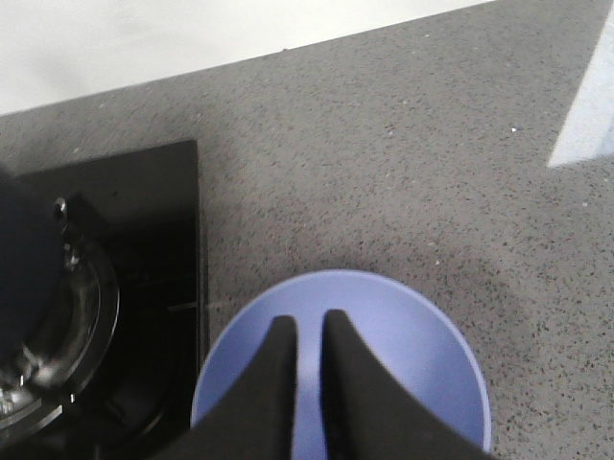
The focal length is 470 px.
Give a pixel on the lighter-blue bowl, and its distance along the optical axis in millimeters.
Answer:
(422,356), 280 millimeters

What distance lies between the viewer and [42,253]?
0.297 m

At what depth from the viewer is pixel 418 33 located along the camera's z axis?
0.501 meters

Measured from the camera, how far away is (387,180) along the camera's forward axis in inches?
15.88

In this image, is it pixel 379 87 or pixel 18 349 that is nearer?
pixel 18 349

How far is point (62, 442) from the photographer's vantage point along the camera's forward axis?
12.57 inches

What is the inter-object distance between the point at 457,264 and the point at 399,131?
0.143m

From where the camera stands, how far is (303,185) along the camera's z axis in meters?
0.413

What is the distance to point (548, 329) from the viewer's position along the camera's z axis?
1.039 ft

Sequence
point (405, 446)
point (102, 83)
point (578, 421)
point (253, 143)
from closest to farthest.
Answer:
point (405, 446) < point (578, 421) < point (253, 143) < point (102, 83)

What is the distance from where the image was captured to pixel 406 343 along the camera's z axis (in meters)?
0.287

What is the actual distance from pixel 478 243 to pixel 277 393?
0.310 metres

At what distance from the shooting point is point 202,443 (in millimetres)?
65

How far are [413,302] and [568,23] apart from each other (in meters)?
0.381

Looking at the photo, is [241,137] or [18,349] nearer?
[18,349]

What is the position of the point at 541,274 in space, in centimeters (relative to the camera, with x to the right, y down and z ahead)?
(16.5, 3.9, 33.8)

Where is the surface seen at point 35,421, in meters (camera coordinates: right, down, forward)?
(-0.187, 0.137, 0.323)

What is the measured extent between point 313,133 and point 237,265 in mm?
150
